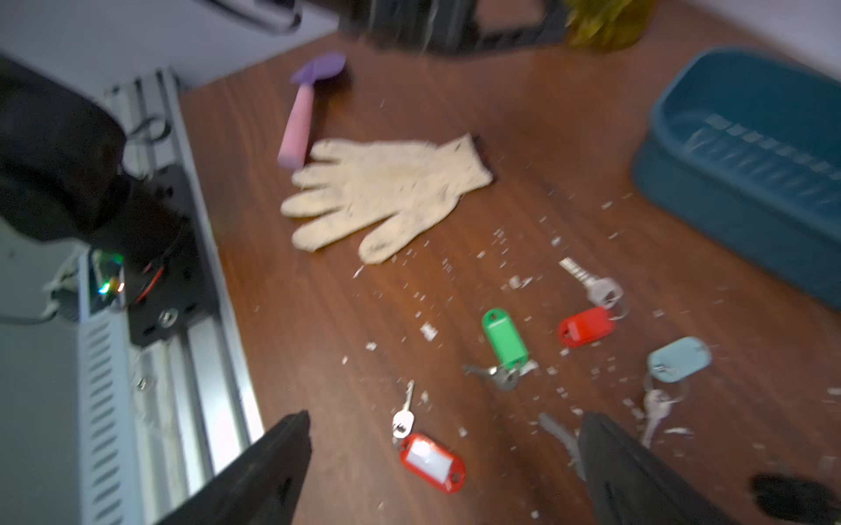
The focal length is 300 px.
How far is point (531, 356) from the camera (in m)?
0.240
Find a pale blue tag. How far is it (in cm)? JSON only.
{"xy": [680, 360], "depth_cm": 22.8}
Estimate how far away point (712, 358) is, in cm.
23.0
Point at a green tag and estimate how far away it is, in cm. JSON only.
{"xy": [503, 339], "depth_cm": 24.3}
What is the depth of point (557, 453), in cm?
21.0
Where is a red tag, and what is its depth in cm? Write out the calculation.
Pixel: (585, 326)
Endpoints: (560, 337), (611, 317)
Apparent size = √((611 - 560)² + (337 - 317)²) = 55 px
Actual size ≈ 4.4 cm
Depth = focal length · actual size / apparent size = 300 · 4.4 / 55 = 24.0 cm
